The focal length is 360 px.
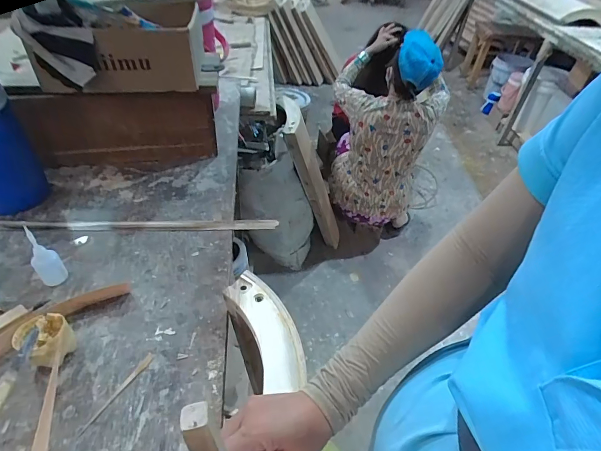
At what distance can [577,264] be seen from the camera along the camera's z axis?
192 mm

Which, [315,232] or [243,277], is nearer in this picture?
[243,277]

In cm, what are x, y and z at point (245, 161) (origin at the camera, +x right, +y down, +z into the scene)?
(-20.4, -23.6, 133.9)

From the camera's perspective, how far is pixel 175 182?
75.1cm

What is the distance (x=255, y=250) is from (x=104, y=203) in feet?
3.101

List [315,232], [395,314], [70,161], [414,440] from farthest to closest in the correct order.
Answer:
[315,232]
[70,161]
[395,314]
[414,440]

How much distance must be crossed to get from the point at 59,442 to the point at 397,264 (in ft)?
5.158

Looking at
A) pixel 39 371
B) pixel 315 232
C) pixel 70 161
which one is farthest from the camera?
pixel 315 232

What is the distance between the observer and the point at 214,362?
0.472m

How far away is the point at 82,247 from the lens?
1.991 ft

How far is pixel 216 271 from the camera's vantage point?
1.911ft

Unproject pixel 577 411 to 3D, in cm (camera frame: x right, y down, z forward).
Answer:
(12.2, 8.2, 16.1)

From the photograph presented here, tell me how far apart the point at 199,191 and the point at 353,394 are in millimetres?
518

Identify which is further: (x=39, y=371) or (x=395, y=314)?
(x=39, y=371)

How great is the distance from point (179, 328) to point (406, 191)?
53.83 inches

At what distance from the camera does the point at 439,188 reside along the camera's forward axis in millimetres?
2242

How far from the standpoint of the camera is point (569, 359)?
180mm

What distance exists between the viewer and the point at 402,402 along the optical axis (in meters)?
0.325

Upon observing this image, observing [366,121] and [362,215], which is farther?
[362,215]

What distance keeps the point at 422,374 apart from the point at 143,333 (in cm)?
36.6

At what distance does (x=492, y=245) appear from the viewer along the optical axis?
33.8 cm

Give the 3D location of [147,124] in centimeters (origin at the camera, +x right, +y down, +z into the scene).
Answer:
(-31.0, -20.3, 73.3)

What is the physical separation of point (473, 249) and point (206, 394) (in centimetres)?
34.6
